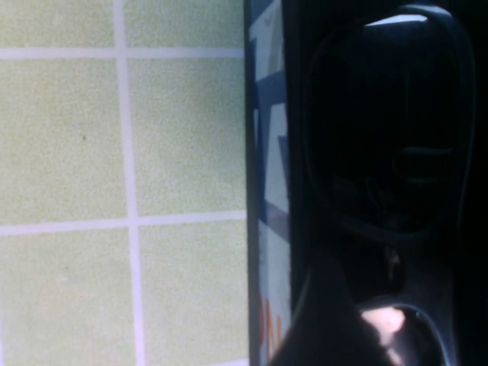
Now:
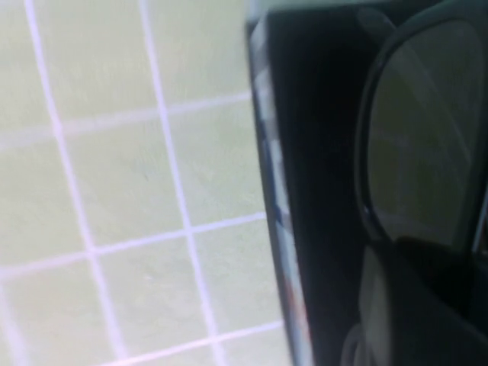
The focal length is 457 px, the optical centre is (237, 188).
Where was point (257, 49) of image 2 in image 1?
out of view
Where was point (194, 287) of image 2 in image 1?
[129, 300]
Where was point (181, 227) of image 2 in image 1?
[124, 215]
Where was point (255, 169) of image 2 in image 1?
[236, 152]
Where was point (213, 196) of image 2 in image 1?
[175, 179]
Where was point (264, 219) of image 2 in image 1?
[240, 221]
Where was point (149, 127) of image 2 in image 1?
[100, 69]
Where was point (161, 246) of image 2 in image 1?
[90, 238]
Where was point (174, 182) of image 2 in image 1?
[124, 152]
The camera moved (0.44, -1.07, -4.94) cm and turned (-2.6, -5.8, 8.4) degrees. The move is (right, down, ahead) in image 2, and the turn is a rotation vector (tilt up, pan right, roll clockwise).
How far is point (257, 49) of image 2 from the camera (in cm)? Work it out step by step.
Same point in image 1: out of view, so can't triangulate
Depth ≈ 18.1 cm
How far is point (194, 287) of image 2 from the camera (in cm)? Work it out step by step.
Same point in image 1: (129, 300)
Lens distortion: small
With the camera's turn undone = (129, 300) rotated by (2.6, 5.8, -8.4) degrees = (193, 287)
Parallax in x = 193 - 194 = -1 px, too small to triangulate
Depth ≈ 19.6 cm
